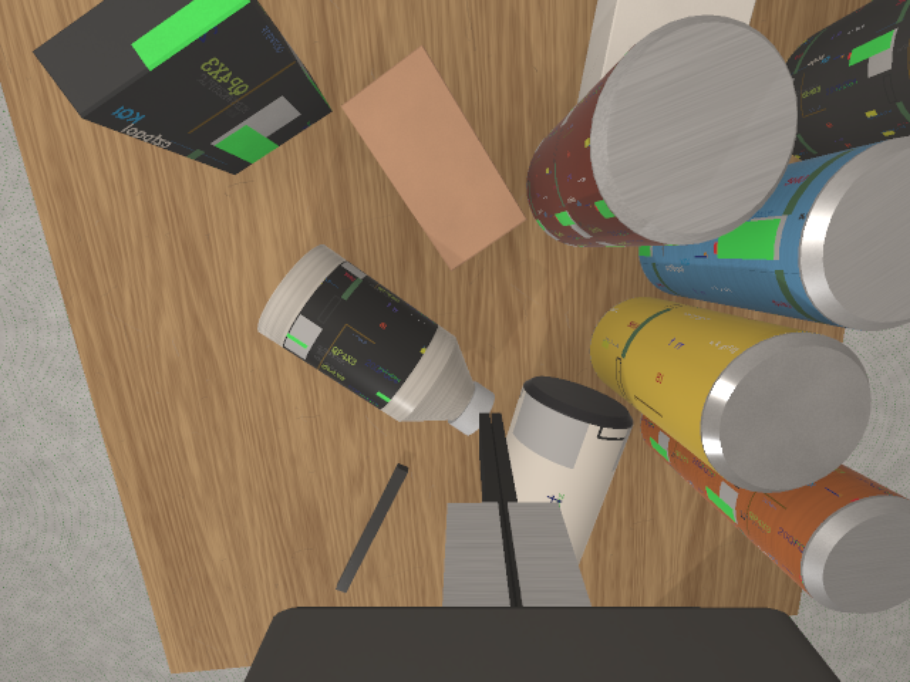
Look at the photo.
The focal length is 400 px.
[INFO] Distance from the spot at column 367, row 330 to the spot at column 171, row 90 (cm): 12
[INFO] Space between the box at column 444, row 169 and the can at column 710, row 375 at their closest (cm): 8
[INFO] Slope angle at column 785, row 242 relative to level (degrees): 90
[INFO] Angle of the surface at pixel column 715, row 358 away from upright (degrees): 0
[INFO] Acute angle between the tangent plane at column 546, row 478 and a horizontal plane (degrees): 28
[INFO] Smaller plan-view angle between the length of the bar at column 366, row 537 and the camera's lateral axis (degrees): 64
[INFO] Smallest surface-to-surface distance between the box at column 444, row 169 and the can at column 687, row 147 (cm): 1
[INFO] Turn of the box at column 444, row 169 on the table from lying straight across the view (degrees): 56
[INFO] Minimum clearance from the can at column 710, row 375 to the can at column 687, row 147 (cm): 4
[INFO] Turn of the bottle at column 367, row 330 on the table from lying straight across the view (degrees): 36
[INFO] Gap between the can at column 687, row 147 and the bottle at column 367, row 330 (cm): 8
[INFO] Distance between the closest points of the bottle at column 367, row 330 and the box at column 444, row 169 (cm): 3
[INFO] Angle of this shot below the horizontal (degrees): 77
